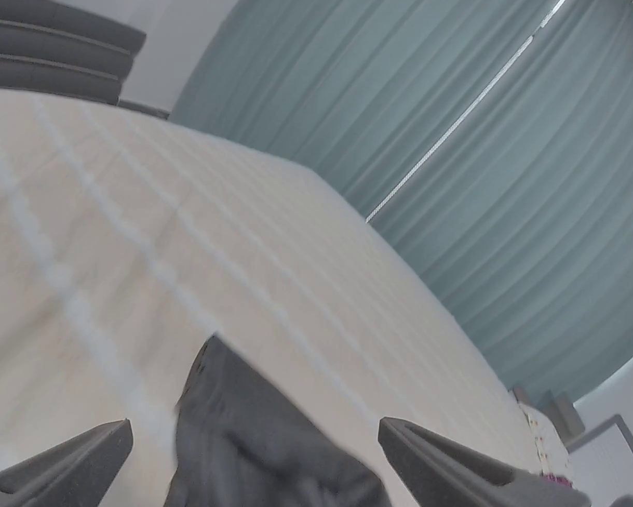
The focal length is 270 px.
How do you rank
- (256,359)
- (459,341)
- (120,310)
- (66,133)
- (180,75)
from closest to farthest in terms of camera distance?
(120,310) < (256,359) < (66,133) < (459,341) < (180,75)

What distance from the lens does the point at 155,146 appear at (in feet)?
1.141

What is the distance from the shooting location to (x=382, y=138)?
1.383m

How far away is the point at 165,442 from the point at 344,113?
1591mm

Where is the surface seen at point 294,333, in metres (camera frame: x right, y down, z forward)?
(-0.019, 0.075, 0.246)

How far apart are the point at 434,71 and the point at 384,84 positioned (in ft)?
0.877

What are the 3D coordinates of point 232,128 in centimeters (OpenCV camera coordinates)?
(-51.4, -83.1, 164.6)

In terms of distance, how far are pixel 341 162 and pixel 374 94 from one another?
40.4cm

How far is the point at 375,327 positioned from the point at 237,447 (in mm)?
306

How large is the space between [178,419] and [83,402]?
52 mm

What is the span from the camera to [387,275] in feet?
2.338

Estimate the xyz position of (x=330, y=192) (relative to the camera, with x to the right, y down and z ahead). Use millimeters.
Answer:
(60, -246, 1104)

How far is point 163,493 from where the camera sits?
8.1 centimetres

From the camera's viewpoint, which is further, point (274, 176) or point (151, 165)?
point (274, 176)

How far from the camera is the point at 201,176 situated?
367 millimetres

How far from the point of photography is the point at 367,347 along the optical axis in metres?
0.331

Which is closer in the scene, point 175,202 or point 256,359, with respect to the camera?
point 256,359

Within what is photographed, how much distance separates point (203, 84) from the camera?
1664 mm

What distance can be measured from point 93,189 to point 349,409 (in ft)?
1.017

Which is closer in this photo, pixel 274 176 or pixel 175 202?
pixel 175 202

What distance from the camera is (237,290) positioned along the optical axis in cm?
23.4

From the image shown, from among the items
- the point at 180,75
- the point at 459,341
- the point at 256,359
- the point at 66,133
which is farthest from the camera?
the point at 180,75

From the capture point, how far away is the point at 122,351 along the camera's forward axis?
4.64 inches
